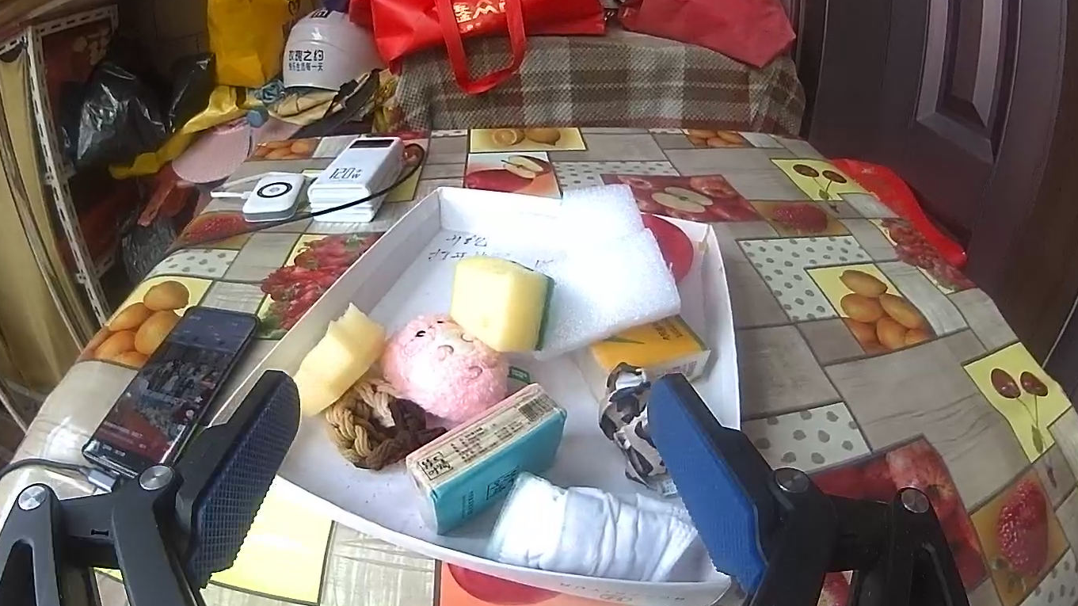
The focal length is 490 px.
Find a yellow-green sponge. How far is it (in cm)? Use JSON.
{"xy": [499, 303], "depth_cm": 24.9}
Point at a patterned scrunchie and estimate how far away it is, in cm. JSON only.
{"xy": [626, 417], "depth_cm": 21.8}
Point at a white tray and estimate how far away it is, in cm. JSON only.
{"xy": [718, 292], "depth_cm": 31.6}
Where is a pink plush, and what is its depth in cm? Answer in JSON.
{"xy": [443, 365], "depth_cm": 24.6}
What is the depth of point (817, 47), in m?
0.671
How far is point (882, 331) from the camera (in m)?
0.296
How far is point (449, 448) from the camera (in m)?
0.193
